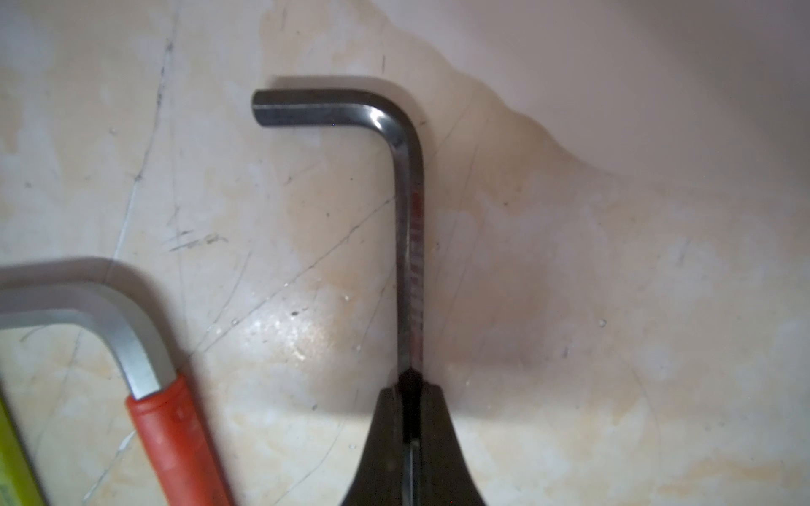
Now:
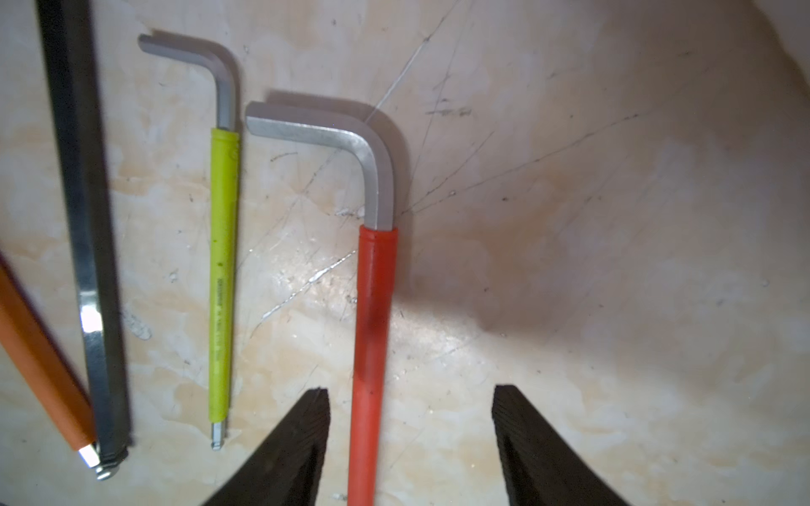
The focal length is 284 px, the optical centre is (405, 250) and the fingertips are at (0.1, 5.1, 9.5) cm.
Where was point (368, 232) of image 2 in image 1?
[136, 404]
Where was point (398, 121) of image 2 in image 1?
[143, 266]
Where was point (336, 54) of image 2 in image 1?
[44, 216]
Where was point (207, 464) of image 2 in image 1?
out of view
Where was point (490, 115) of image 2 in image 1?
[240, 235]
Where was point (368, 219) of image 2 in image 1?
[140, 385]
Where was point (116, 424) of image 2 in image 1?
out of view
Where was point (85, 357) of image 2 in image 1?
out of view
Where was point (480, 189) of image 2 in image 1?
[263, 311]
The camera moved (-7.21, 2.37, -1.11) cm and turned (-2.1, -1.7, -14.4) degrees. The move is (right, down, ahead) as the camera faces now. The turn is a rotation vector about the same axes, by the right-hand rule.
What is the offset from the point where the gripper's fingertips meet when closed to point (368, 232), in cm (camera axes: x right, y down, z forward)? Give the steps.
In image 1: (136, 404)
Lens distortion: small
Corrected for the turn = (136, 404) rotated by (2.1, 1.7, 14.4) degrees = (128, 320)
Disparity in x = 128 - 368 = -240 px
Pixels from centre = 128 - 405 = -277 px
Depth = (focal length × move right - pixels from centre × move ahead) / disparity = (284 × (-7.21) - (-277) × (-1.11)) / (-240) = (-2047.64 - 307.47) / (-240) = -2355.11 / (-240) = 9.8 cm
Right of the camera = (x - centre x) × depth / focal length = (368 - 405) × 9.8 / 284 = -1.3 cm
Down from the camera = (y - centre y) × depth / focal length = (232 - 250) × 9.8 / 284 = -0.6 cm
Offset = (right, down, depth) - fingertips = (-1.3, -0.6, 9.8) - (0.1, 5.1, 9.5) = (-1.4, -5.7, 0.3) cm
Between the fingers? no
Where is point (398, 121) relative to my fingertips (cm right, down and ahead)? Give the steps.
In image 1: (143, 266)
Lens distortion: small
Corrected for the turn = (143, 266) rotated by (2.1, 1.7, 14.4) degrees = (163, 192)
Disparity in x = 163 - 398 = -235 px
Pixels from centre = 163 - 405 = -242 px
Depth = (focal length × move right - pixels from centre × move ahead) / disparity = (284 × (-7.21) - (-242) × (-1.11)) / (-235) = (-2047.64 - 268.62) / (-235) = -2316.26 / (-235) = 9.9 cm
Right of the camera ≈ -0.2 cm
Down from the camera ≈ -4.2 cm
Offset = (right, down, depth) - fingertips = (-0.2, -4.2, 9.9) - (0.1, 5.1, 9.5) = (-0.3, -9.3, 0.4) cm
Between the fingers? no
